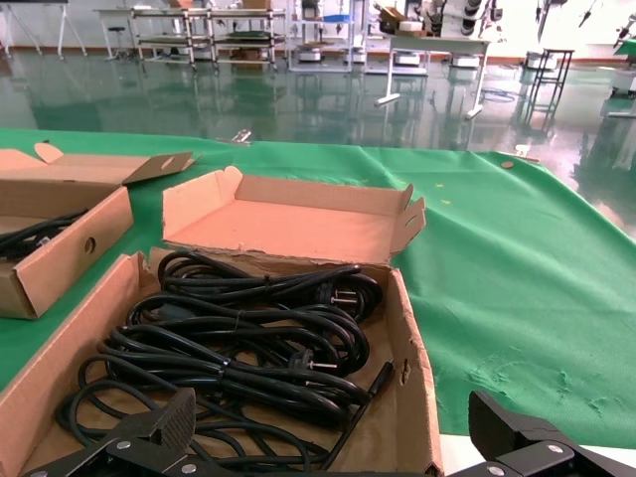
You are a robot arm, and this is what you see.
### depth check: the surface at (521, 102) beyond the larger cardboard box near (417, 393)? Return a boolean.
True

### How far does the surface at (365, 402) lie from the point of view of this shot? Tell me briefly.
It's 25.3 centimetres away.

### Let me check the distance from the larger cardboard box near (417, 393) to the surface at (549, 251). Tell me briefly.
About 29.5 centimetres, straight-line.

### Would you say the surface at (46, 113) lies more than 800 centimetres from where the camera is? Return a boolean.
False

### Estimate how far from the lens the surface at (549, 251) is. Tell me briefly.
Maybe 43.1 centimetres.

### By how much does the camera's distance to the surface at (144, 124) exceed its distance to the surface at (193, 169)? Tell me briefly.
Something like 266.7 centimetres.

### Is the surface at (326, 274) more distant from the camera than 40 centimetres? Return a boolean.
False

